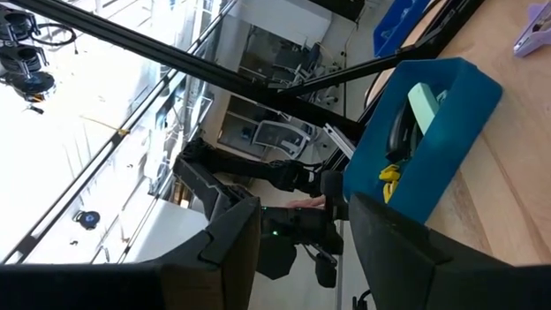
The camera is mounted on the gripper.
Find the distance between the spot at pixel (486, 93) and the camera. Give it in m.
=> 0.341 m
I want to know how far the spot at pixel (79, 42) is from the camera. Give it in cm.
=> 267.5 cm
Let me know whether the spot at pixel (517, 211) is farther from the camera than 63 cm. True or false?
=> false
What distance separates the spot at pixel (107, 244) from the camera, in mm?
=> 3908 mm
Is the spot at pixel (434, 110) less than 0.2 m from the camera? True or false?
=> false
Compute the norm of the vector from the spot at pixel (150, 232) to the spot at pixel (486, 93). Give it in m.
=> 4.722 m
